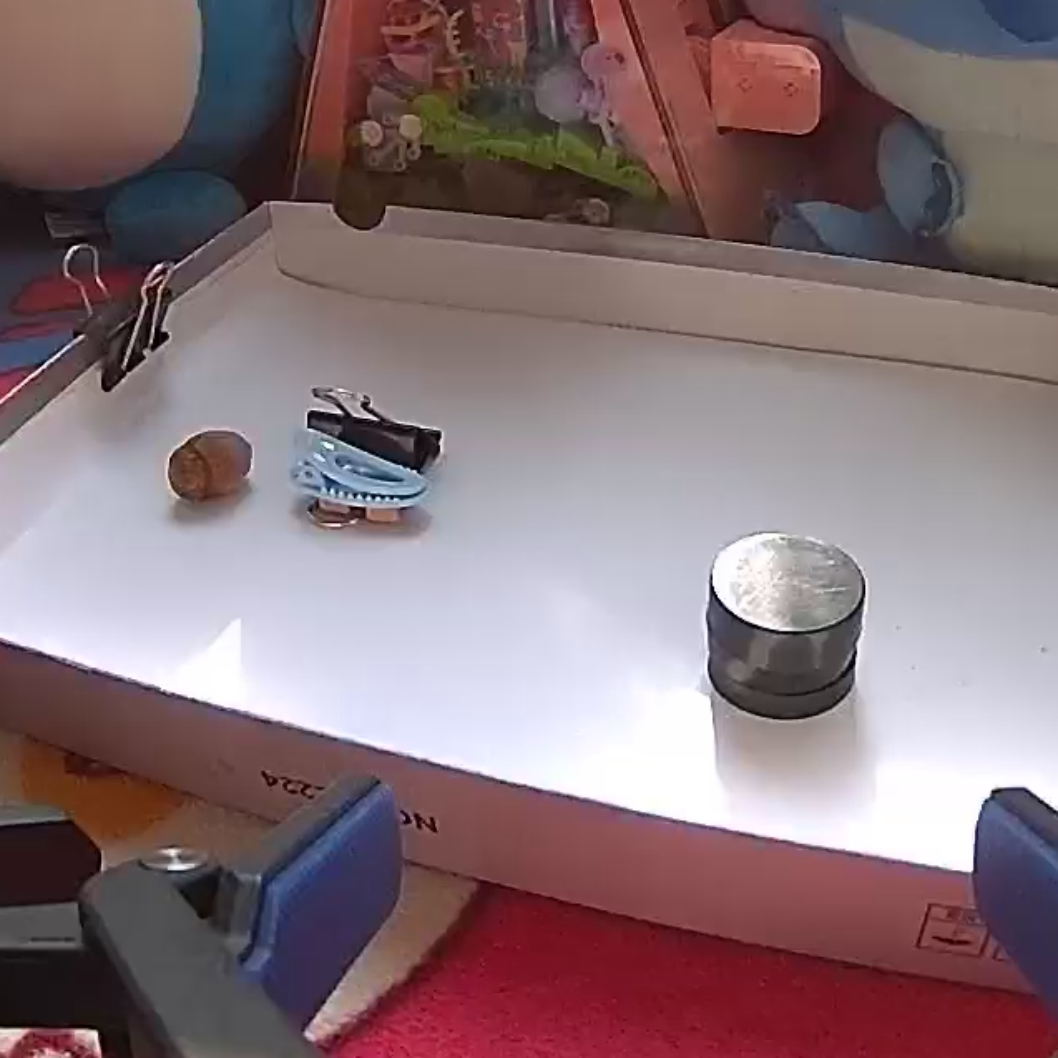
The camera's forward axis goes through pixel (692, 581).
Input: Where would the black round puck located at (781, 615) be in the camera's coordinate system (x right, y up, z backward)? Give x, y, z in centimeters.
Output: (1.8, -2.4, -25.5)
Input: Report the vector from the camera to the brown nut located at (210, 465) as three numbers in centimeters, with axes x right, y up, z backward.
Output: (-13.1, 0.9, -31.7)
